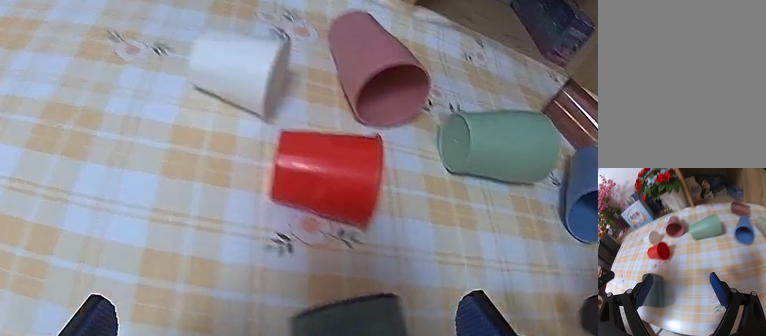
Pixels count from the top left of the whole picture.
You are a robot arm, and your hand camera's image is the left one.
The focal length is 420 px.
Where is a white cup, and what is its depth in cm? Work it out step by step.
Location: (238, 70)
Endpoints: (224, 101), (255, 35)
Apparent span = √((255 - 224)² + (101 - 35)²) = 73 px
Real span ≈ 5.6 cm
Distance = focal length × real span / apparent span = 420 × 5.6 / 73 = 32.2 cm
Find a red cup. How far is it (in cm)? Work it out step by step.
Location: (326, 175)
Endpoints: (273, 162), (381, 183)
Apparent span = √((381 - 273)² + (183 - 162)²) = 110 px
Real span ≈ 6.8 cm
Distance = focal length × real span / apparent span = 420 × 6.8 / 110 = 26.0 cm
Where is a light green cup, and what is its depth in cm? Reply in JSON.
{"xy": [501, 146], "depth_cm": 32.7}
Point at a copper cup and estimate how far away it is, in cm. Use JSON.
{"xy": [578, 115], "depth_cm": 44.0}
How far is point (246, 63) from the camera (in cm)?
29.2
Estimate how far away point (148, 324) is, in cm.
22.1
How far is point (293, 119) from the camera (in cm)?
34.5
